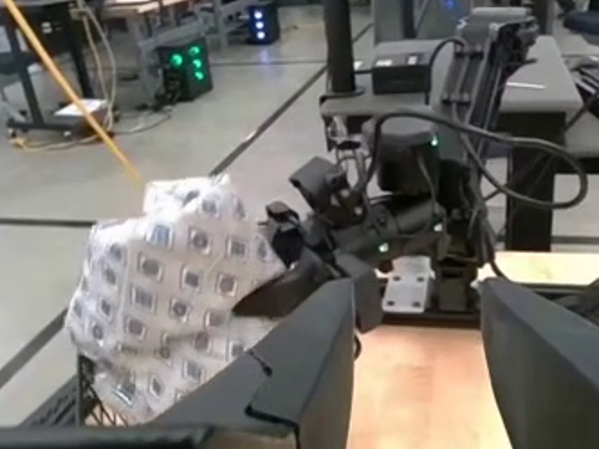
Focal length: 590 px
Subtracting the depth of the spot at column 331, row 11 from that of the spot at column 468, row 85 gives -17.1 inches.
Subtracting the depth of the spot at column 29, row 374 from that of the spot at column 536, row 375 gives -76.2 inches.
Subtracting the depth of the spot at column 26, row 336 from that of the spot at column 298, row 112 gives 79.5 inches.
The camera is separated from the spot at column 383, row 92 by 41.8 inches.
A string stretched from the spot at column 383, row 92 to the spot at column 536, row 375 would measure 40.4 inches.
